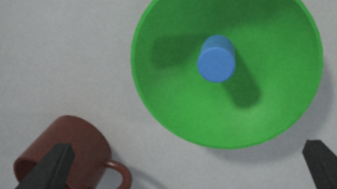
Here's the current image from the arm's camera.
From the jaws, how far left or right is the bowl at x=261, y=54? Write numbers in words. Right two inches.
tcp to the cylinder along the approach axis, how far
Write numbers in words. Three inches.
How should I move, left or right, to get my gripper in line with the cylinder? Right.
Determine if the end effector, advanced 2 inches along its pointing direction, would still be short of the bowl. Yes.
